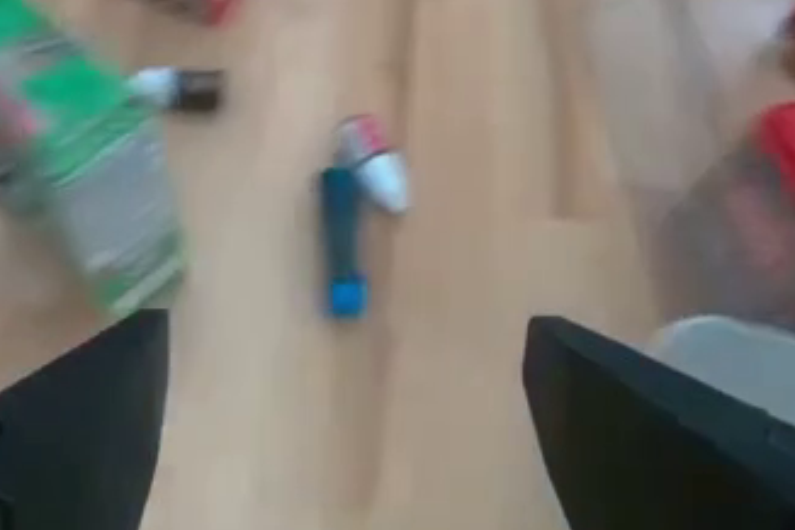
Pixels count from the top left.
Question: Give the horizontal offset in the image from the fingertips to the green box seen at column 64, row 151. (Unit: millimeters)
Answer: left by 73mm

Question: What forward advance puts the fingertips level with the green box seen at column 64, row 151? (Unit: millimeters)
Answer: 115mm

